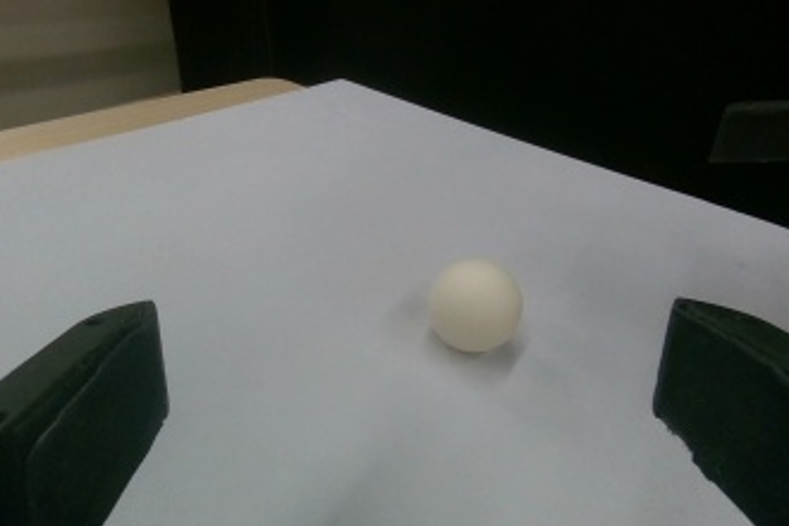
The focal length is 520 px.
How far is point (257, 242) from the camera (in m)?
0.283
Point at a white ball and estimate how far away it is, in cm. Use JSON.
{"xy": [474, 292], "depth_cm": 21.0}
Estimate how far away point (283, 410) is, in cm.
19.5
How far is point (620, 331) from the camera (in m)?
0.255
